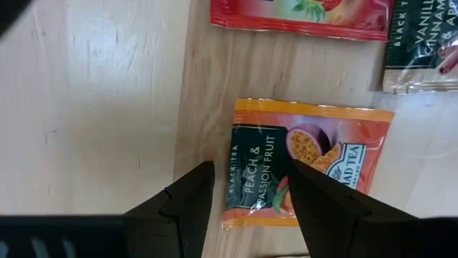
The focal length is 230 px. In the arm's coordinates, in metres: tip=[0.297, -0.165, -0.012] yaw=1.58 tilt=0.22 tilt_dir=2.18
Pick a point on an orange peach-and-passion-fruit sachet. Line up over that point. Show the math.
Orange peach-and-passion-fruit sachet: at (315, 161)
Spot straight below the gripper: (251, 171)
Offset right in the image ≈ 0.027 m
Offset up in the image ≈ 0.006 m
Image right, in the arm's axes = (cos(yaw), sin(yaw)) = (cos(1.58), sin(1.58)) = (-0.009, 1.000)
Image up, in the arm's axes = (-sin(yaw), cos(yaw)) = (-1.000, -0.009)
Move = offset right · image right + offset up · image up = 0.027 · (-0.009, 1.000) + 0.006 · (-1.000, -0.009) = (-0.006, 0.027) m
Target = tip + move = (0.297, -0.165) + (-0.006, 0.027) = (0.291, -0.138) m
Length of the move = √((-0.006)² + 0.027²) = 0.028 m
Lined up already (within 0.02 m)? 0.028 ≥ 0.02, so no
